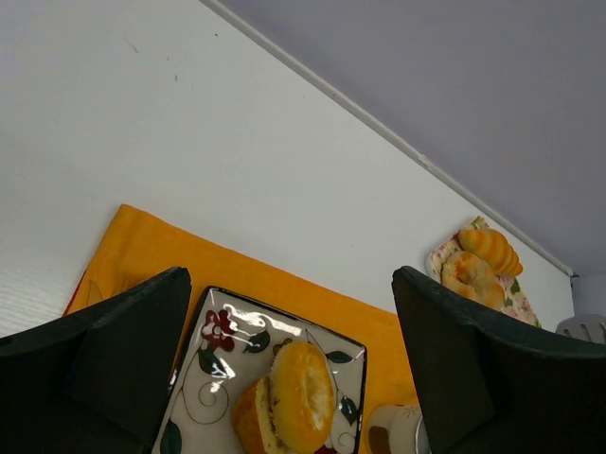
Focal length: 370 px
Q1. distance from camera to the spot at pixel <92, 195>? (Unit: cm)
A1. 34.0

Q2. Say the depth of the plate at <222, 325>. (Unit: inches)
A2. 14.1

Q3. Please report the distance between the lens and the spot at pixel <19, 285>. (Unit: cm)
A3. 29.0

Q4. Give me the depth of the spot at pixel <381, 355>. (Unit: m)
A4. 0.463

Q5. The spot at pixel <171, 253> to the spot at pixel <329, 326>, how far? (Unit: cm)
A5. 19.7

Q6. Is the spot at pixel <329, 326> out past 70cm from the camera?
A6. No

